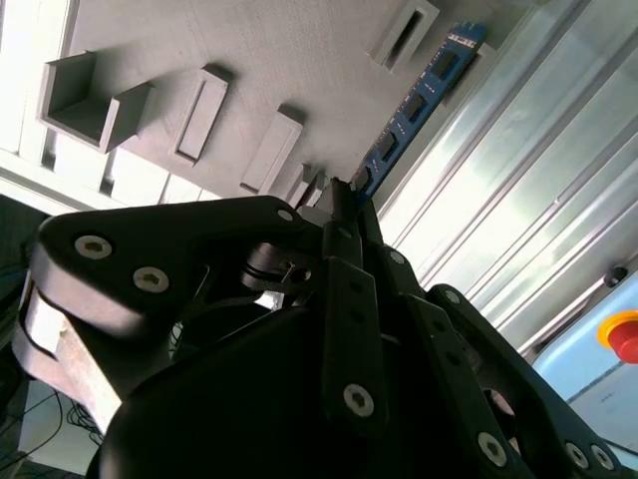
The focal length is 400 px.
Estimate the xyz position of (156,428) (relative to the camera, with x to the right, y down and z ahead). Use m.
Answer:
(-0.023, 0.027, 0.055)

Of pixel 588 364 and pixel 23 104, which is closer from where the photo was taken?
pixel 23 104

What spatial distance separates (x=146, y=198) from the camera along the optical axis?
0.907ft

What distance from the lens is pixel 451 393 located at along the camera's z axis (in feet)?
0.247

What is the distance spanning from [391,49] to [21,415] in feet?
7.067

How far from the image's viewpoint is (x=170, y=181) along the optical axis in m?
0.269

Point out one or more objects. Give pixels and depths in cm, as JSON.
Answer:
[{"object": "tray", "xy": [250, 60], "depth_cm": 22.0}]

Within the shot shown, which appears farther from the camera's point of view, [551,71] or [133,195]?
[133,195]

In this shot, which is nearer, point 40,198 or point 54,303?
point 54,303

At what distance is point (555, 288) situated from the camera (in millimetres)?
303

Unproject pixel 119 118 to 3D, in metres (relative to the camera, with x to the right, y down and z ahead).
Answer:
(-0.105, -0.062, 0.207)

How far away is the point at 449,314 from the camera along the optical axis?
118 millimetres

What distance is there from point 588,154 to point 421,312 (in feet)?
0.725

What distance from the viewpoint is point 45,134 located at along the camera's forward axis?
0.254 meters

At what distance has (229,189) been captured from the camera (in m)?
0.263

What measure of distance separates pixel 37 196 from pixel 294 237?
254 millimetres

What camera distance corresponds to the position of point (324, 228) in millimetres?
128
